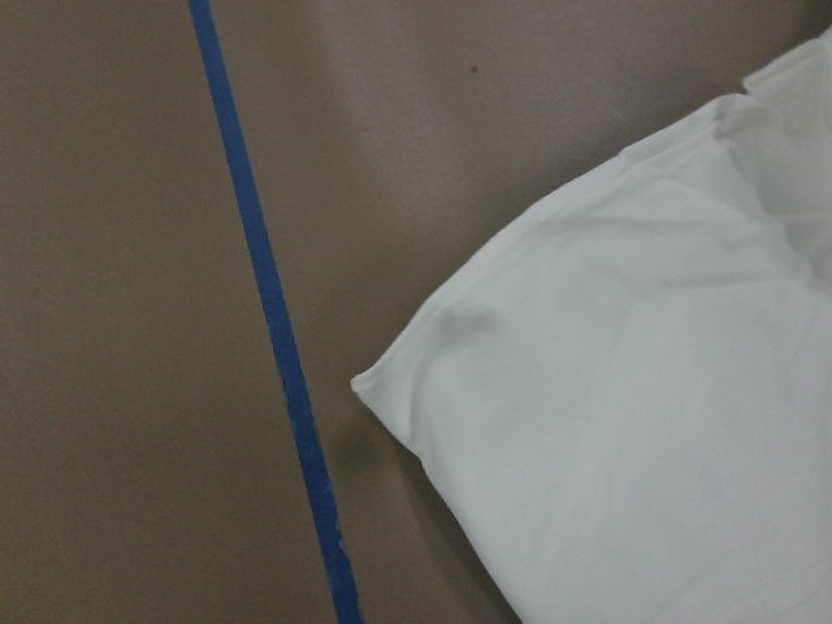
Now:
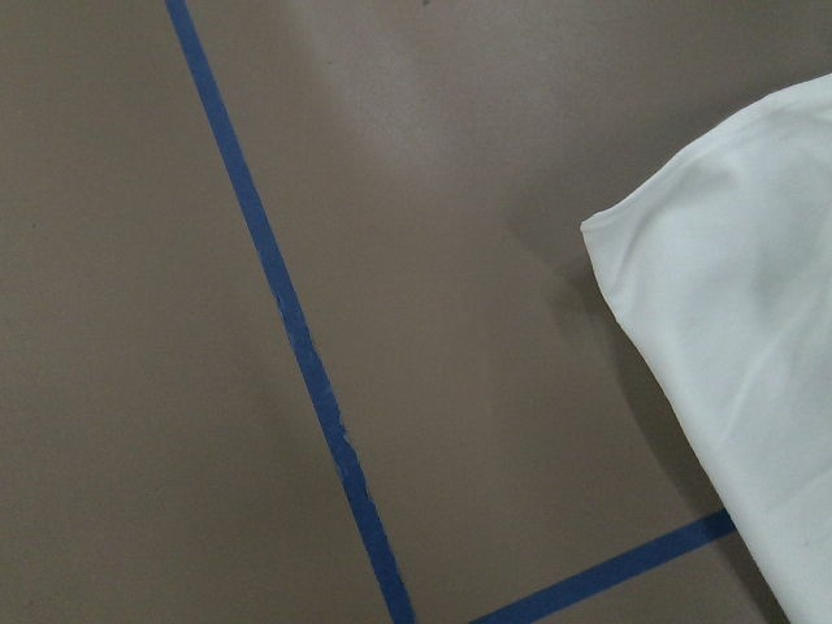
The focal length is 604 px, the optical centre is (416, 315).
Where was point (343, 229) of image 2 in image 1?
[362, 311]
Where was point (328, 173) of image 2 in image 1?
[351, 248]
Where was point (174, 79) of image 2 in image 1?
[201, 130]
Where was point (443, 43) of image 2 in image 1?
[488, 117]
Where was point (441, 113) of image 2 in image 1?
[478, 194]
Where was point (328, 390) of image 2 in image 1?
[327, 488]
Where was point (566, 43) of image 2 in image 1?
[620, 128]
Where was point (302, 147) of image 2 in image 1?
[327, 216]
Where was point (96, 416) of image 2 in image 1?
[81, 489]
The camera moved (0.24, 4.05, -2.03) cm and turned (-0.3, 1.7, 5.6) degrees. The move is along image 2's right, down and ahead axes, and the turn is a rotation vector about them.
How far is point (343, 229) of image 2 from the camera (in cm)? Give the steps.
Match in image 1: (362, 311)
Lens distortion: small
Corrected for the turn = (362, 311) rotated by (0.3, -1.7, -5.6) degrees = (344, 314)
Parallax in y = 314 − 229 = 85 px
Pixels from centre = 314 − 315 = -1 px
Depth = (focal length × move down − pixels from centre × move ahead) / parallax = (604 × 4.05 − (-1) × (-2.03)) / 85 = (2446.2 − 2.03) / 85 = 2444.17 / 85 = 28.8 cm
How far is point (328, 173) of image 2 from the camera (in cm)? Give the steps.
Match in image 1: (351, 248)
Lens distortion: small
Corrected for the turn = (351, 248) rotated by (0.3, -1.7, -5.6) degrees = (326, 252)
Parallax in y = 252 − 173 = 79 px
Pixels from centre = 252 − 315 = -63 px
Depth = (focal length × move down − pixels from centre × move ahead) / parallax = (604 × 4.05 − (-63) × (-2.03)) / 79 = (2446.2 − 127.89) / 79 = 2318.31 / 79 = 29.3 cm
